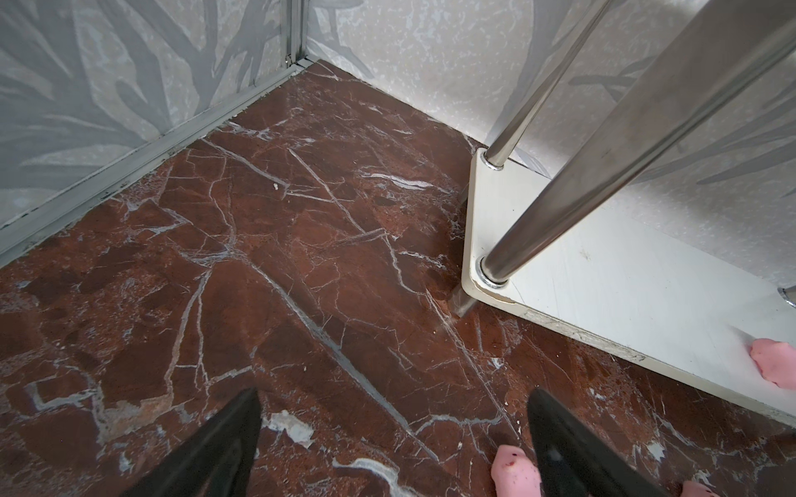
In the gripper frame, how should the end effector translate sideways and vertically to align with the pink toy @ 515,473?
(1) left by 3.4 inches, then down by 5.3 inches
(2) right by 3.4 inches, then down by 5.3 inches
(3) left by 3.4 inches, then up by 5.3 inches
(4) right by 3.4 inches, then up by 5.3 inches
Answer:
(2)
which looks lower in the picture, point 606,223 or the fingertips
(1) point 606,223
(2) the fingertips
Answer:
(2)
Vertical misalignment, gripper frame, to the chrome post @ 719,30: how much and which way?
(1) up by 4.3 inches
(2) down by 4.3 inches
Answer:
(1)
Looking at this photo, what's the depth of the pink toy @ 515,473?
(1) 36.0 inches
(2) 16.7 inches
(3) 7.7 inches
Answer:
(3)
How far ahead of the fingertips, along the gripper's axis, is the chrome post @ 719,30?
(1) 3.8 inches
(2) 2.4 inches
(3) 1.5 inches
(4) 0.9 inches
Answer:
(2)
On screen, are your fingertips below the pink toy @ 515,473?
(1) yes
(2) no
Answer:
(2)
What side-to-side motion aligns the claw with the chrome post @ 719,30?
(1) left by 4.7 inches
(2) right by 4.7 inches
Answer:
(2)
